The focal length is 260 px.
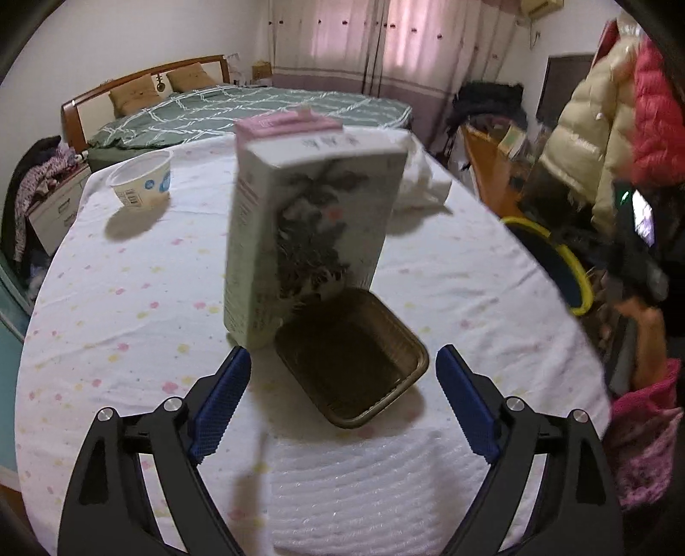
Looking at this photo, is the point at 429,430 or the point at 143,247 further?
the point at 143,247

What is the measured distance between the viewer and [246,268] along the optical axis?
0.384 ft

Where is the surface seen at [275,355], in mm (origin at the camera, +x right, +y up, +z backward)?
(-42, -48, -163)

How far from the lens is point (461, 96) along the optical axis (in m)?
1.982

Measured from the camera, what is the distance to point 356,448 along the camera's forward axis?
5.09 inches

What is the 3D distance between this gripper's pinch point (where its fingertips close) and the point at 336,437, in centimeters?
5.5

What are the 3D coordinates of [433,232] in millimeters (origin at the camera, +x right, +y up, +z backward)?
(104, 55, -274)

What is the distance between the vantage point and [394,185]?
12.8 centimetres

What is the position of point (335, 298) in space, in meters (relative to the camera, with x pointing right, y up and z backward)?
(-0.003, -0.011, -0.167)

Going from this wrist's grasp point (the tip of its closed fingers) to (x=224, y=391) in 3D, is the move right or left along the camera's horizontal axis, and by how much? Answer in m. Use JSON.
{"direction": "left", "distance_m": 0.041}

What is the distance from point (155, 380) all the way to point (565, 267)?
65.0cm

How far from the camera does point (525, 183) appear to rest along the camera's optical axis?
72.9 centimetres

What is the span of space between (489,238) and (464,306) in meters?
0.132

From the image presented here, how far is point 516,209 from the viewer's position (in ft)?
2.497

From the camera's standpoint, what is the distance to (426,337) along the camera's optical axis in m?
0.185

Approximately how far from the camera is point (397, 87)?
2284 millimetres

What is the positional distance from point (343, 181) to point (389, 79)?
315.6 cm

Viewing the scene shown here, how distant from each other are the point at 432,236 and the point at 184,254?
9.87 inches

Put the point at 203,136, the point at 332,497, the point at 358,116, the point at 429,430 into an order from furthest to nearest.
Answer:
the point at 358,116 → the point at 203,136 → the point at 429,430 → the point at 332,497

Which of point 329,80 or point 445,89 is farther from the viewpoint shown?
point 329,80

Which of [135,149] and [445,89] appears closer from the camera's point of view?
[135,149]

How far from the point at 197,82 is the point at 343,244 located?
2836 mm

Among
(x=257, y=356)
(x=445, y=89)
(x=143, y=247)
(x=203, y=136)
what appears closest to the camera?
(x=257, y=356)

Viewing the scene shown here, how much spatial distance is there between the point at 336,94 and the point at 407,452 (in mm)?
2437

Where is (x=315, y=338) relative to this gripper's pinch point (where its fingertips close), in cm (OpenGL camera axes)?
(-1.4, 0.1, -2.2)

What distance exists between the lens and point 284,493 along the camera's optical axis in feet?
0.348

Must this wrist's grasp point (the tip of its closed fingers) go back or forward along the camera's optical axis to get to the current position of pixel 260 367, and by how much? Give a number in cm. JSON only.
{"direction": "forward", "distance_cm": 2.6}
